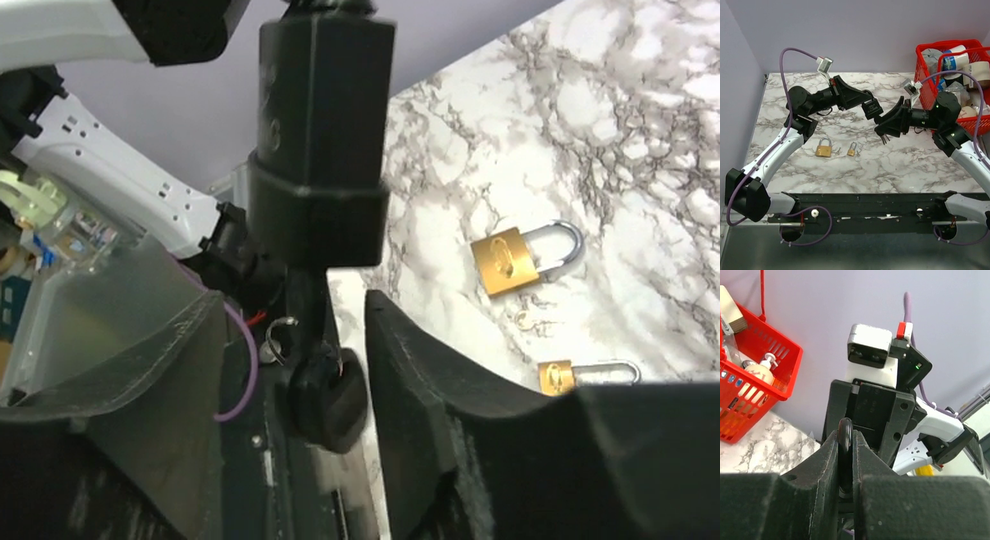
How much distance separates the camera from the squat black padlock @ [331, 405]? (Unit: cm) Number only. 14.0
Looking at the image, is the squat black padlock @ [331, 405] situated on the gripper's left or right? right
